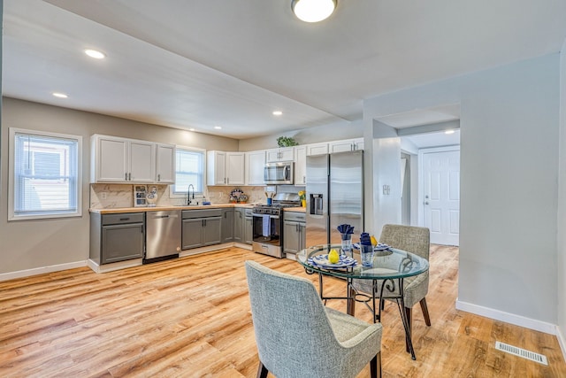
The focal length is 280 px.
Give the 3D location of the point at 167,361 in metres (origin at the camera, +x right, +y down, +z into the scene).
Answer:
(-0.86, 1.29, 2.07)

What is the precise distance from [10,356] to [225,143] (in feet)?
16.8

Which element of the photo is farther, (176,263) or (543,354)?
(176,263)

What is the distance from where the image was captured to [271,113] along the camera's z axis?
455 cm

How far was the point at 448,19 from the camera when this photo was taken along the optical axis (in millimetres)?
1977

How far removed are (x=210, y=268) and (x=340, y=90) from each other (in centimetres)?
322

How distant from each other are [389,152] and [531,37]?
207 cm

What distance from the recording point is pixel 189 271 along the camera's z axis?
4.22 m

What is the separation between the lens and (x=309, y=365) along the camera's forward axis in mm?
1246

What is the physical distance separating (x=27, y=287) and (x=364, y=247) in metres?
4.22

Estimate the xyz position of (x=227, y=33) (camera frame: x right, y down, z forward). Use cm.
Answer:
(-43, -122, 217)

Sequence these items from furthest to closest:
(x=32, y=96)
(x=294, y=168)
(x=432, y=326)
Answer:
(x=294, y=168), (x=32, y=96), (x=432, y=326)

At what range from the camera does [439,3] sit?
180 cm

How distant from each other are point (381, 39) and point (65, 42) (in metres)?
2.68

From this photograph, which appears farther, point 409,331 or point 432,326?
point 432,326

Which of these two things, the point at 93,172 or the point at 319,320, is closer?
the point at 319,320

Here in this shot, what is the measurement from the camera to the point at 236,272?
163 inches

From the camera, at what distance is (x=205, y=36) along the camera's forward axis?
87.2 inches

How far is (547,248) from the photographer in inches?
97.7

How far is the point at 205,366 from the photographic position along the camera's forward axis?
6.61 ft

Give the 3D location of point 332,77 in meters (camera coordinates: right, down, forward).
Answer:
(0.54, -1.21, 3.01)

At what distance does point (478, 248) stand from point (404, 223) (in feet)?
11.9

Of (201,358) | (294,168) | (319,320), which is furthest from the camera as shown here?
(294,168)
